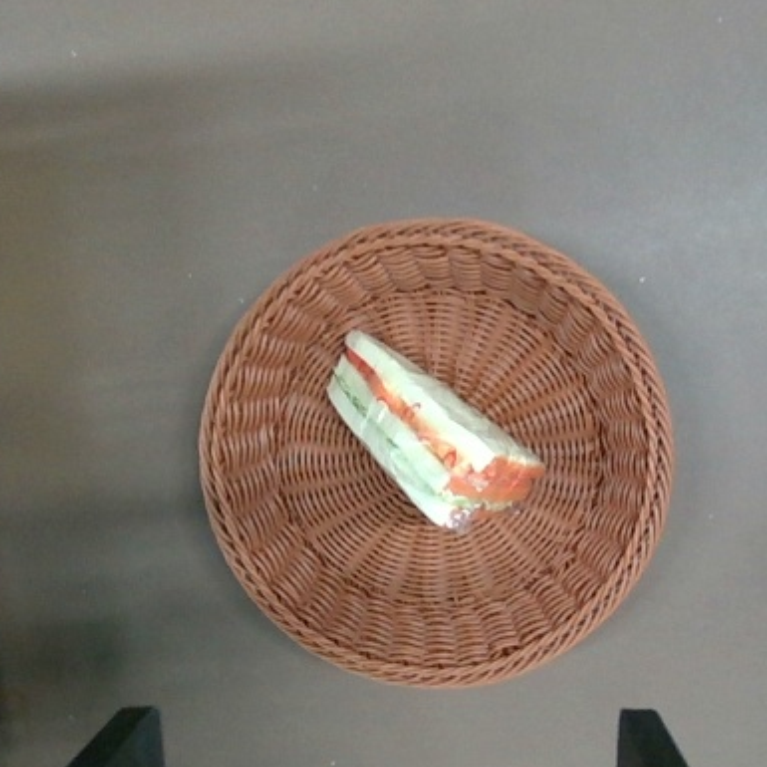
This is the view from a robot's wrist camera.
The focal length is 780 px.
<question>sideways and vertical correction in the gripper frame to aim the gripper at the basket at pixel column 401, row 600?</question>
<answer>Left by 0.022 meters, then down by 0.097 meters.</answer>
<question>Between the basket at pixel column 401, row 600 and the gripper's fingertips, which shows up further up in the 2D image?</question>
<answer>The basket at pixel column 401, row 600.</answer>
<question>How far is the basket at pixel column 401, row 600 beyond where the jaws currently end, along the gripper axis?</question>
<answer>Approx. 0.360 meters.</answer>
